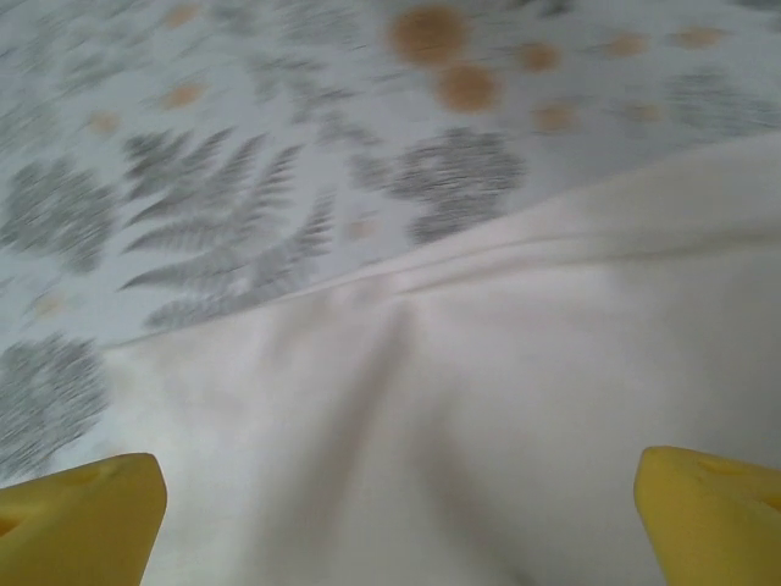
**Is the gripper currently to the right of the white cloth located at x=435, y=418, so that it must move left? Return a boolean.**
false

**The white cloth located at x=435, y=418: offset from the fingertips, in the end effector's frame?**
right 0.015 metres, down 0.048 metres, forward 0.074 metres

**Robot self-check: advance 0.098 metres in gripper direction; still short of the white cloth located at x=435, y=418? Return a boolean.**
false

